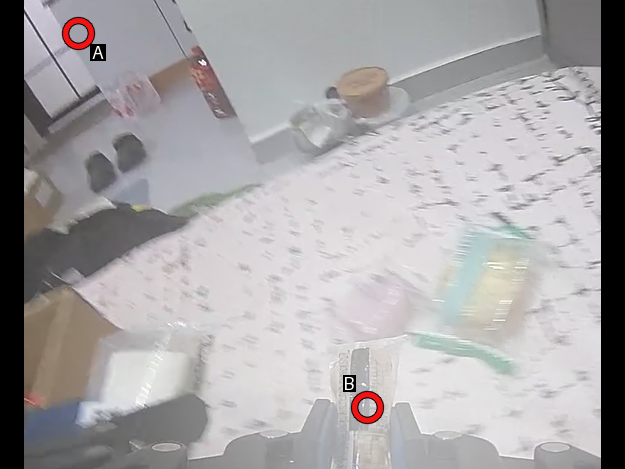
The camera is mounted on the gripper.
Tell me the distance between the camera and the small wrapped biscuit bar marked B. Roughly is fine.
Estimated at 123 millimeters.
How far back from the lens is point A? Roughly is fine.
I'd say 2185 millimeters.
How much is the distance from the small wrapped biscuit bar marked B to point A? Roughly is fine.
Straight line: 2620 millimeters.
